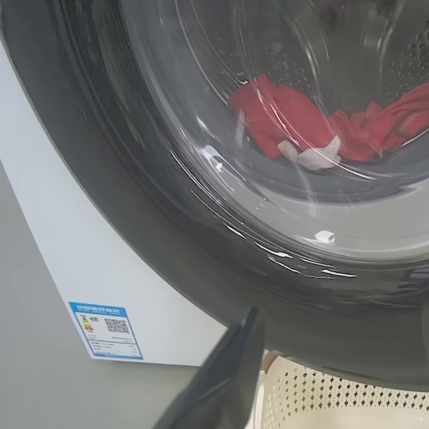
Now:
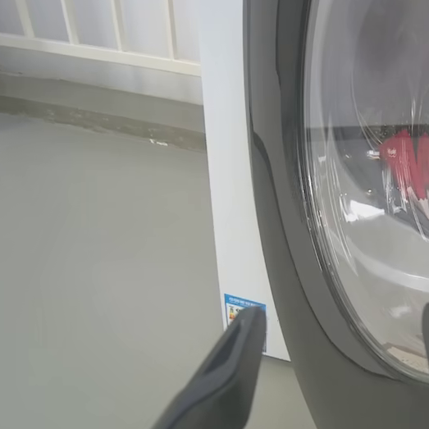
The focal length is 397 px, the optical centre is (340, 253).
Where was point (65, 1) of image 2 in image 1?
out of view
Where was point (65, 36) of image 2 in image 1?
out of view
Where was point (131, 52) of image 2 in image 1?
out of view
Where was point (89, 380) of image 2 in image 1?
out of view
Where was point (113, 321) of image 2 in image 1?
out of view
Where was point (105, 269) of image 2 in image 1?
out of view
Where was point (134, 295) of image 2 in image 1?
out of view
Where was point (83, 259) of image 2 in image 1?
out of view
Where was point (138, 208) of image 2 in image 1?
out of view
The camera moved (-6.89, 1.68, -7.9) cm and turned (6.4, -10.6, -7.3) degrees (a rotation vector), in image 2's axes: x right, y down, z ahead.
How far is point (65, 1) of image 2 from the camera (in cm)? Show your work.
Same point in image 1: out of view, so can't triangulate
Depth by eye ≈ 102.1 cm
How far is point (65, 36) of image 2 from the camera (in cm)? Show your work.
Same point in image 1: out of view, so can't triangulate
Depth by eye ≈ 109.2 cm
